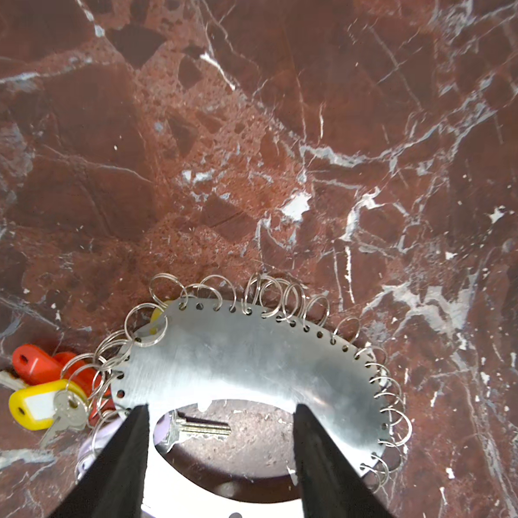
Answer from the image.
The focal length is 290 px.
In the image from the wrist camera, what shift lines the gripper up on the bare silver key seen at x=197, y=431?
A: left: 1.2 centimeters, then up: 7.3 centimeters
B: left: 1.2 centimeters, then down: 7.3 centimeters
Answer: B
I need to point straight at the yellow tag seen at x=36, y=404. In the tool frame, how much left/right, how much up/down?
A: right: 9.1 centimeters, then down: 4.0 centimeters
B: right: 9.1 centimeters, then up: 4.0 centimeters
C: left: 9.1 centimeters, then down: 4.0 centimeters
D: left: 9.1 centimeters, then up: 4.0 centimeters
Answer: C
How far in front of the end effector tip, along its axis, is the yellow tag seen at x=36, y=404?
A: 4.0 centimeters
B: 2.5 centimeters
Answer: A
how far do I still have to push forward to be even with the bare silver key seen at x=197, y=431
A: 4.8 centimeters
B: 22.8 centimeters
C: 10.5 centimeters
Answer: A
